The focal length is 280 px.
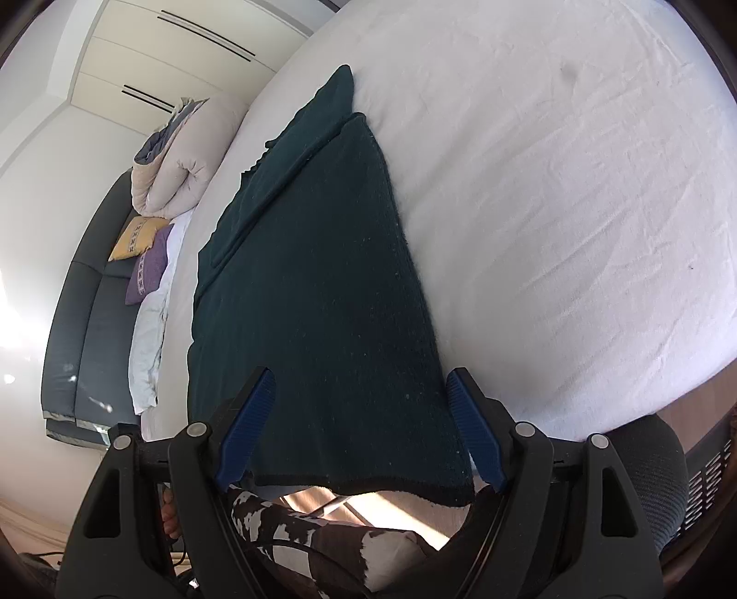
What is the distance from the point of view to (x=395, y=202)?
0.21 m

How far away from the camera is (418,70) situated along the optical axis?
0.775 ft

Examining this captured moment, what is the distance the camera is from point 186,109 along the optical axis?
108.6cm

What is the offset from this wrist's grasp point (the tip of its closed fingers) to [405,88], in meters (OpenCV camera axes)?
(0.049, -0.283, 0.115)

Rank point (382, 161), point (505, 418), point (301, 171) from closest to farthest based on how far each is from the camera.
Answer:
1. point (505, 418)
2. point (382, 161)
3. point (301, 171)

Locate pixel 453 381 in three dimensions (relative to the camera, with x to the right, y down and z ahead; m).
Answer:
(0.038, 0.029, 0.110)

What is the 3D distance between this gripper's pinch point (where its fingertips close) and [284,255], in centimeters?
21.0

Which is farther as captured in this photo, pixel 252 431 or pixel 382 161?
pixel 382 161

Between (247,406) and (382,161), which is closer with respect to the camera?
(247,406)

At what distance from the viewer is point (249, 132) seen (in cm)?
88.0

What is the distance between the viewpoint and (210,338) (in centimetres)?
41.4

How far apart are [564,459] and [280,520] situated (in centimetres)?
31.9

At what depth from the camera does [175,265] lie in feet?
4.07

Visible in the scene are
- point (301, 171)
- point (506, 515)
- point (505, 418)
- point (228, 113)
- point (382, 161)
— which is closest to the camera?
point (506, 515)

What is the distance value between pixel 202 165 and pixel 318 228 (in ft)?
4.01

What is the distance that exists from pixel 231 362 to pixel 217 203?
69.1 cm

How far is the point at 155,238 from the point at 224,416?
5.622ft

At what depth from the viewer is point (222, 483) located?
0.06 m

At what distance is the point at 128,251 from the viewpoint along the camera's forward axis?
52.69 inches

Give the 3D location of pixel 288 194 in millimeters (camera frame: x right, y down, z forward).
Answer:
(-95, -151, 345)

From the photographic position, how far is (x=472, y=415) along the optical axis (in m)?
0.09

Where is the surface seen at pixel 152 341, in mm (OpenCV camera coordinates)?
(-1043, 162, 1142)

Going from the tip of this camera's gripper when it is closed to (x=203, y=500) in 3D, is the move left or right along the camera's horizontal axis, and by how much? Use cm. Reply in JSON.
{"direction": "left", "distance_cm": 3.7}

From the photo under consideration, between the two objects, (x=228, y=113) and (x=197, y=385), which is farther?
(x=228, y=113)

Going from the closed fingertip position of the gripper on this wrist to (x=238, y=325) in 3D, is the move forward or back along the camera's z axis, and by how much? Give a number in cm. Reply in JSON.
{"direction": "forward", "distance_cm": 21.0}

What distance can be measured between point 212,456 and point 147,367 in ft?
4.76

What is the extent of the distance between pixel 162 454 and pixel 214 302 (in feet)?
1.42
